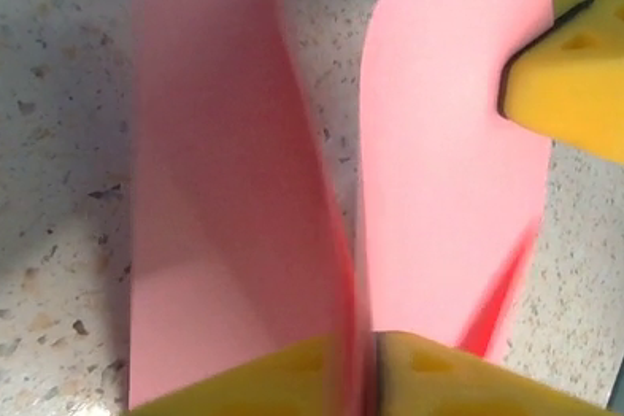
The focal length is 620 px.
(1) What is the projected distance from the fingertips to the pink paper seen at column 453, row 177 along the approach direction, in cm? Roughly is fine. Number only.
Solution: 4
(2) Relative to the gripper, is the pink paper seen at column 453, row 177 on the left? True or false?
Solution: False.
